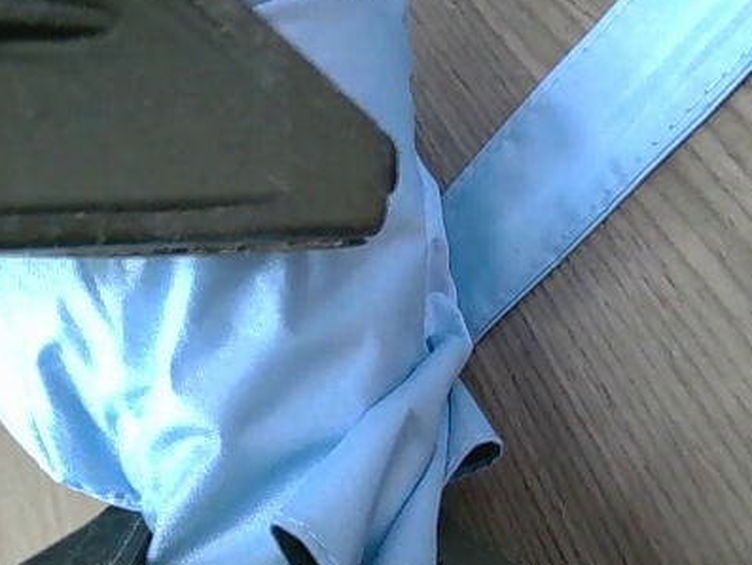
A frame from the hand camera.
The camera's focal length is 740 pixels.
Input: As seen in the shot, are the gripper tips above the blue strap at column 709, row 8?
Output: No.
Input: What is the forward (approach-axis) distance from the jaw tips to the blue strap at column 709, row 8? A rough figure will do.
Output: 5 cm along the approach axis.
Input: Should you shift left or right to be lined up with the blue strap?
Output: Right, that's it.
